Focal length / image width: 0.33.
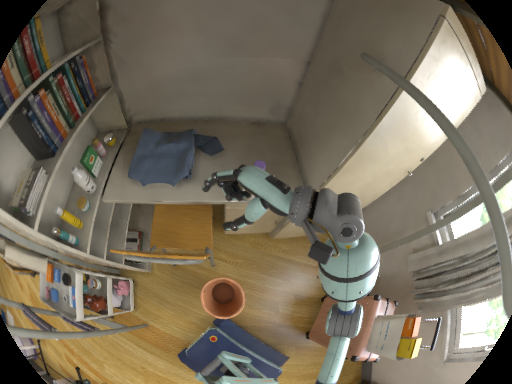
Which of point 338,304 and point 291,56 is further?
point 291,56

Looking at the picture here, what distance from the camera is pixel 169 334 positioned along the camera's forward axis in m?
0.86

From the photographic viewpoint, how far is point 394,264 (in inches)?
36.48

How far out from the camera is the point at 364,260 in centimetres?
21.0

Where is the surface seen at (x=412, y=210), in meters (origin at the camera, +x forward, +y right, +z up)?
(0.829, 1.084, -0.128)

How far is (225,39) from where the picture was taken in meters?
0.53

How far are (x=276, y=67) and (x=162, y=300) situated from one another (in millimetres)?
1691

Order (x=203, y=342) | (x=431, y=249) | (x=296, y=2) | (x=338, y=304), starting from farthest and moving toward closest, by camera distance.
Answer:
(x=203, y=342) → (x=431, y=249) → (x=296, y=2) → (x=338, y=304)

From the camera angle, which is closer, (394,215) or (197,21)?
(197,21)

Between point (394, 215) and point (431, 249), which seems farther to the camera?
point (394, 215)

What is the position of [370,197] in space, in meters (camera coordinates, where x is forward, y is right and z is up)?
(0.809, 0.640, -0.031)

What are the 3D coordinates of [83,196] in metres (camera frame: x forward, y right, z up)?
(0.533, -0.846, -0.022)

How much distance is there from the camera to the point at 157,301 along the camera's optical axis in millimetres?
977

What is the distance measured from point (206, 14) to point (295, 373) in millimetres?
2344

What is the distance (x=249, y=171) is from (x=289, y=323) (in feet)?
4.53

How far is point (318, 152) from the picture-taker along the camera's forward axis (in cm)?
67.5

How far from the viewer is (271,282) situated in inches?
48.30

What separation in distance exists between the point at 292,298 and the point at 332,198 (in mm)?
1291

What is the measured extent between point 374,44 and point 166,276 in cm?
171.4

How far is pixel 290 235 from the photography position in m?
1.32

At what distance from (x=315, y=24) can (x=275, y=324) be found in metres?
1.88

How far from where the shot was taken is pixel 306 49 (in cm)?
59.1

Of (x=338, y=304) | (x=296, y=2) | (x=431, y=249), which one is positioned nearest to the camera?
(x=338, y=304)
